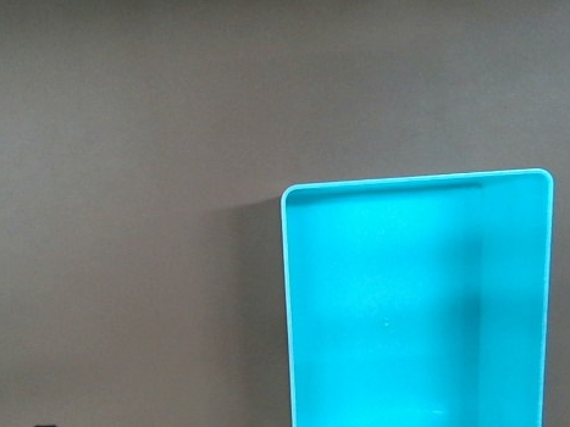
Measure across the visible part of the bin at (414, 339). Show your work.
Physical size ≈ 25.3 cm
Edge pixels: (288, 346), (546, 333)
Size in pixels = sqrt((546 - 288)^2 + (346 - 333)^2) = 258 px
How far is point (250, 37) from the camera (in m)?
0.492
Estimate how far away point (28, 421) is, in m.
0.562
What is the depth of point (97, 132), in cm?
50.9
